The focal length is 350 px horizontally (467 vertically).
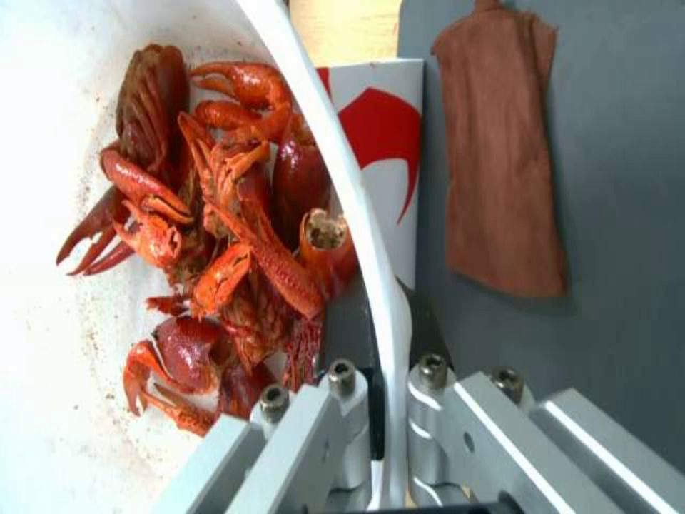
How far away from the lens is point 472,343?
419 mm

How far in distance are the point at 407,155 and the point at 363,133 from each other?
0.223 feet

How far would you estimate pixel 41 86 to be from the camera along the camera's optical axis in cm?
16.2

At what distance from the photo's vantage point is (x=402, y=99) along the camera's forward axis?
37.1 centimetres

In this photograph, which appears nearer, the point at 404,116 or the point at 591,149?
the point at 591,149

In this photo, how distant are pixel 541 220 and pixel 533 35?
116mm

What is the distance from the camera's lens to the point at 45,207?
0.18 meters

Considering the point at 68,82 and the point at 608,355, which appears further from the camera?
the point at 608,355

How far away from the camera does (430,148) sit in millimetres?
406

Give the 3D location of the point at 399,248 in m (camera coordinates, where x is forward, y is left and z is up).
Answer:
(0.415, -0.067, 0.009)

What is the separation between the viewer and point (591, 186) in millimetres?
288

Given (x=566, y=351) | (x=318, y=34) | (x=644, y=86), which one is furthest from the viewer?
(x=318, y=34)

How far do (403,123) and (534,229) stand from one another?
0.15 meters

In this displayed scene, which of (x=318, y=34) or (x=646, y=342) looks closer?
(x=646, y=342)

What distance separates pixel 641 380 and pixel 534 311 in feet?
0.30

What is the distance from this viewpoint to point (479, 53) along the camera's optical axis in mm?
303

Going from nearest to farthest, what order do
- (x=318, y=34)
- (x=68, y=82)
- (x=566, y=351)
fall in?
(x=68, y=82), (x=566, y=351), (x=318, y=34)

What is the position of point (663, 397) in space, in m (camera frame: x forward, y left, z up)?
(0.279, -0.258, -0.083)

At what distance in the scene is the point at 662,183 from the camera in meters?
0.25

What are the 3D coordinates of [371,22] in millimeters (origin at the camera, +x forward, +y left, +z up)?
(462, -38, 236)

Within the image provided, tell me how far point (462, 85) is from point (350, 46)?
228 mm

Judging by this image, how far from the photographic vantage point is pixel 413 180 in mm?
406

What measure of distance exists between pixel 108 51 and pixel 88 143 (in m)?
0.04
